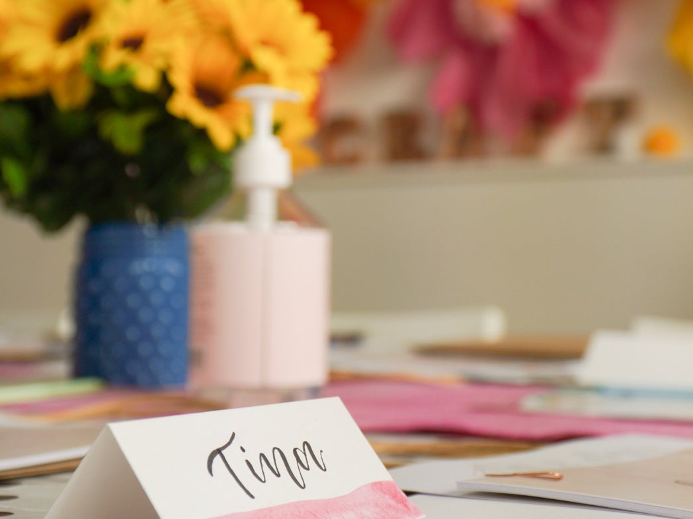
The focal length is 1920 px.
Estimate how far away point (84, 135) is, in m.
1.223
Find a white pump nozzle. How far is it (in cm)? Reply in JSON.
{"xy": [263, 154], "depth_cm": 106.6}
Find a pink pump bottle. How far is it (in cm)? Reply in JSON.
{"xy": [260, 278], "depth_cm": 105.9}
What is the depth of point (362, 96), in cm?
294.1
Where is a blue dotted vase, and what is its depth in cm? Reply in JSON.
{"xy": [133, 304], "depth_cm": 119.2}
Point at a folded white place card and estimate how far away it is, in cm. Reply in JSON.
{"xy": [228, 484], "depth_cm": 72.8}
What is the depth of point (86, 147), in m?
1.227
